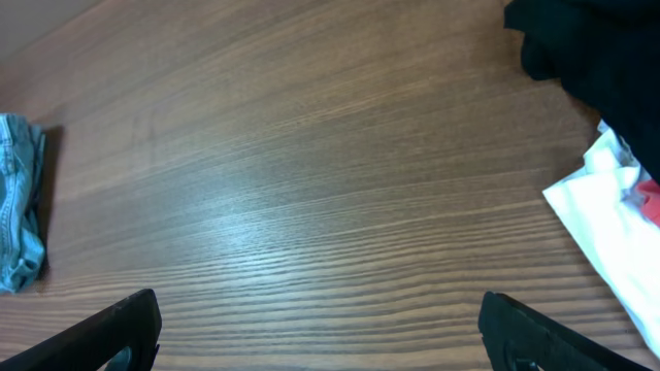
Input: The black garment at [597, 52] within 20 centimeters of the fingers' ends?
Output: Nope
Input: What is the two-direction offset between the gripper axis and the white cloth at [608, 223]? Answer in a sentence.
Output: The sideways and vertical offset from the gripper's axis to the white cloth at [608, 223] is 19.0 centimeters right and 4.6 centimeters down.
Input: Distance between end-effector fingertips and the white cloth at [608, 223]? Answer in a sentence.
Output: The white cloth at [608, 223] sits 23.0 centimeters from the gripper's fingertips.
